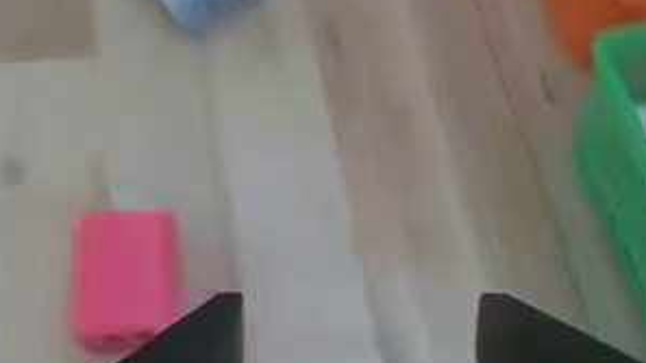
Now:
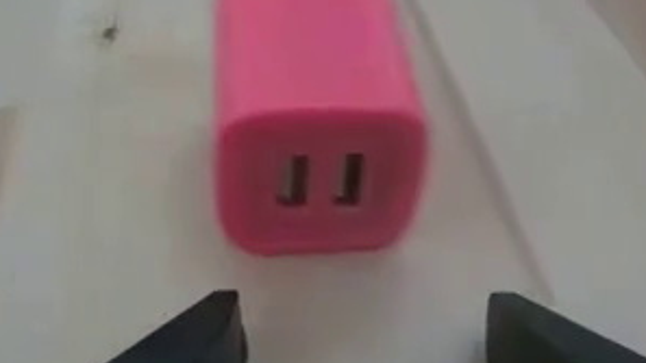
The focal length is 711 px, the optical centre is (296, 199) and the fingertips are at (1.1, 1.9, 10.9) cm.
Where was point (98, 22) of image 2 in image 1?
[4, 161]
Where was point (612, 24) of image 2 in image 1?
[341, 155]
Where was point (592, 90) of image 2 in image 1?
[313, 218]
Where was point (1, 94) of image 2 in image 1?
out of view
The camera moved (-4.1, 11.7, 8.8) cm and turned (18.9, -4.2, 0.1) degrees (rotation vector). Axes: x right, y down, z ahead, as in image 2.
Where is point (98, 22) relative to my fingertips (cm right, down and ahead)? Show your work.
Match in image 1: (4, 161)
Lens distortion: small
With the camera's turn undone = (4, 161) rotated by (-18.9, 4.2, -0.1) degrees = (54, 399)
Disparity in y = 399 − 22 = 377 px
Pixels from centre = 399 − 199 = 200 px
Depth = (focal length × move down − pixels from centre × move ahead) / disparity = (711 × 11.7 − 200 × 8.8) / 377 = (8318.7 − 1760) / 377 = 6558.7 / 377 = 17.4 cm
Right of the camera = (x − centre x) × depth / focal length = (98 − 296) × 17.4 / 711 = -4.8 cm
Down from the camera = (y − centre y) × depth / focal length = (22 − 199) × 17.4 / 711 = -4.3 cm
From the fingertips = (right, down, depth) − fingertips = (-4.8, -4.3, 17.4) − (1.1, 1.9, 10.9) = (-5.9, -6.2, 6.5) cm
If I closed now, would that point be between the fingertips? no
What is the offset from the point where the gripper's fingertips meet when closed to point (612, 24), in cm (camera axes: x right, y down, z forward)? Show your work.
Match in image 1: (341, 155)
Lens distortion: small
With the camera's turn undone = (341, 155) rotated by (-18.9, 4.2, -0.1) degrees = (397, 395)
Disparity in y = 395 − 24 = 371 px
Pixels from centre = 395 − 199 = 196 px
Depth = (focal length × move down − pixels from centre × move ahead) / disparity = (711 × 11.7 − 196 × 8.8) / 371 = (8318.7 − 1724.8) / 371 = 6593.9 / 371 = 17.8 cm
Right of the camera = (x − centre x) × depth / focal length = (612 − 296) × 17.8 / 711 = 7.9 cm
Down from the camera = (y − centre y) × depth / focal length = (24 − 199) × 17.8 / 711 = -4.4 cm
From the fingertips = (right, down, depth) − fingertips = (7.9, -4.4, 17.8) − (1.1, 1.9, 10.9) = (6.8, -6.3, 6.9) cm
If I closed now, would that point be between the fingertips? no
